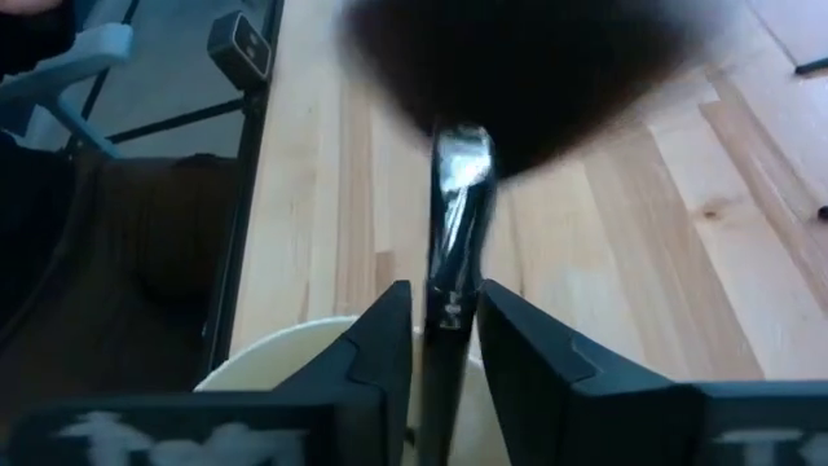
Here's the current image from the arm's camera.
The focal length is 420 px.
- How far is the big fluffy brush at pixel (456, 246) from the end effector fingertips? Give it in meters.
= 0.020
